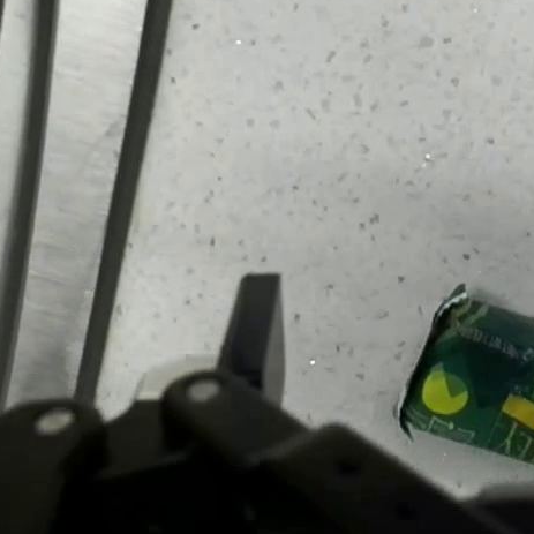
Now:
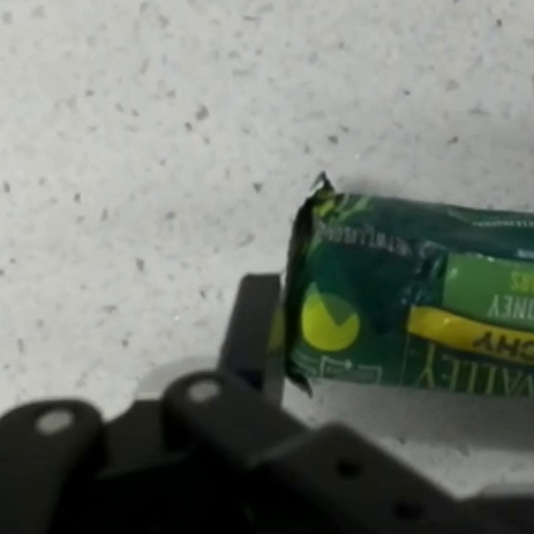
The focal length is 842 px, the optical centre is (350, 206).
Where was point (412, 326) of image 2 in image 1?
[505, 407]
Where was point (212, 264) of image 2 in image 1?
[352, 328]
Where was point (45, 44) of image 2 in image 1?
[273, 147]
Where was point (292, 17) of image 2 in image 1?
[459, 166]
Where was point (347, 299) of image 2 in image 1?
[463, 379]
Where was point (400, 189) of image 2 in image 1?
[505, 302]
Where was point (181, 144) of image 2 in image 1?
[353, 238]
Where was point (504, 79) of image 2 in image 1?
out of view
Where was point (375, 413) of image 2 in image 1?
[444, 461]
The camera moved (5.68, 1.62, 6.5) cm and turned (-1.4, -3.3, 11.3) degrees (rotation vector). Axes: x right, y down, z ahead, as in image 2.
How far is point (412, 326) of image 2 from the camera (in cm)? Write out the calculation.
Match in image 1: (505, 407)
Lens distortion: small
Without the rotation = (505, 407) rotated by (1.4, 3.3, -11.3) degrees = (589, 349)
Shift in x = 589 − 412 = 177 px
Pixels from centre = 589 − 350 = 239 px
Depth = (focal length × move right − pixels from centre × move ahead) / shift = (842 × 5.68 − 239 × 6.5) / 177 = (4782.56 − 1553.5) / 177 = 3229.06 / 177 = 18.2 cm
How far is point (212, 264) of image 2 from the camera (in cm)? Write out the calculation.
Match in image 1: (352, 328)
Lens distortion: small
Without the rotation = (352, 328) rotated by (1.4, 3.3, -11.3) degrees = (422, 300)
Shift in x = 422 − 212 = 210 px
Pixels from centre = 422 − 350 = 72 px
Depth = (focal length × move right − pixels from centre × move ahead) / shift = (842 × 5.68 − 72 × 6.5) / 210 = (4782.56 − 468) / 210 = 4314.56 / 210 = 20.5 cm
